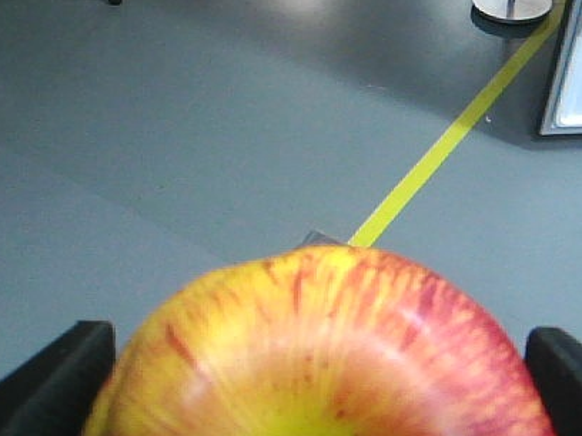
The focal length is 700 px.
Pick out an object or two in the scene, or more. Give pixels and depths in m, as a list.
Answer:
- apple [340,379]: 0.090 m

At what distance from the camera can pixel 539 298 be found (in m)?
1.556

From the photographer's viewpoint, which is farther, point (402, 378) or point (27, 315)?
point (27, 315)

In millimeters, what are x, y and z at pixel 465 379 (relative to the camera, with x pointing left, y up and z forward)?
(-23, -21, 92)

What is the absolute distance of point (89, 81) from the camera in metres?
2.265

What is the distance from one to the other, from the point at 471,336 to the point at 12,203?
1.939 m

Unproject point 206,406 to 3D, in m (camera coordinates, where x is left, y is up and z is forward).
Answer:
(0.011, -0.024, 0.090)

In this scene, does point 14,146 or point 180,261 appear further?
point 14,146

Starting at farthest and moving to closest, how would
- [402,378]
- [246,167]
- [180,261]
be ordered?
[246,167] → [180,261] → [402,378]

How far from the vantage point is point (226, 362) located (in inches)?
3.59

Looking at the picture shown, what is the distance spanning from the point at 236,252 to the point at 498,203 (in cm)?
67.7

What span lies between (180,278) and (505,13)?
1501 mm

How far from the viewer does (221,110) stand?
6.978 ft

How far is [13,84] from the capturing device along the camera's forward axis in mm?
2273

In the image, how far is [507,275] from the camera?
63.27 inches

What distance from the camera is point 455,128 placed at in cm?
199.7

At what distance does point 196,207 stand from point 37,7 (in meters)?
1.285

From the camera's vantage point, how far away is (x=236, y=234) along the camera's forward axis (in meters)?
1.757
